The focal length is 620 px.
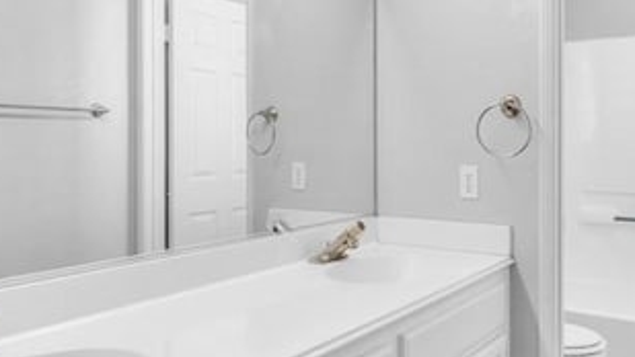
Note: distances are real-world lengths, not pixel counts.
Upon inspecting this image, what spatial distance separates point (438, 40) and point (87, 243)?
53.3 inches

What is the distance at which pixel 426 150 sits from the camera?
227cm

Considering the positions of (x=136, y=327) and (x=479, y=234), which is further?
(x=479, y=234)

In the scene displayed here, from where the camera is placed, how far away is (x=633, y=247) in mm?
3309

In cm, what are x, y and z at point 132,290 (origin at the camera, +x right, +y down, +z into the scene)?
(-43, 27, 158)

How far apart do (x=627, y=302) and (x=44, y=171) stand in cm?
305

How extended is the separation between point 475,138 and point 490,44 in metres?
0.33

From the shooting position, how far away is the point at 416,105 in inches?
90.0

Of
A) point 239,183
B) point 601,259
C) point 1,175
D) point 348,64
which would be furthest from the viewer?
point 601,259

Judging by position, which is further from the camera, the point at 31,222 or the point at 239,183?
the point at 239,183

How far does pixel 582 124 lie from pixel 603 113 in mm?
130

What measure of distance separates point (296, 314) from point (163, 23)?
838mm

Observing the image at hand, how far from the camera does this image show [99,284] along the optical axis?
1501 millimetres

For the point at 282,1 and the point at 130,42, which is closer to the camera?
the point at 130,42

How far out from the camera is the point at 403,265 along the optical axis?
2085 millimetres

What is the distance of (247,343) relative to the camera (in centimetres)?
125

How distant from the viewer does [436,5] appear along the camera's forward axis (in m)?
2.21

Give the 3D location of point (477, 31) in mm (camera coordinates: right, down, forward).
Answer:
(566, -515, 2109)

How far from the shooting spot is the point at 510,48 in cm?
204

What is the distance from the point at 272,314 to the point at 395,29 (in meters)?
1.30

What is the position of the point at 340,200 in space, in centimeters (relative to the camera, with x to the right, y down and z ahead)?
(9, 8, 225)

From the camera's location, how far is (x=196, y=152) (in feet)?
5.99

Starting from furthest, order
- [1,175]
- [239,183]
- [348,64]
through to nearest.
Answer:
[348,64] > [239,183] > [1,175]
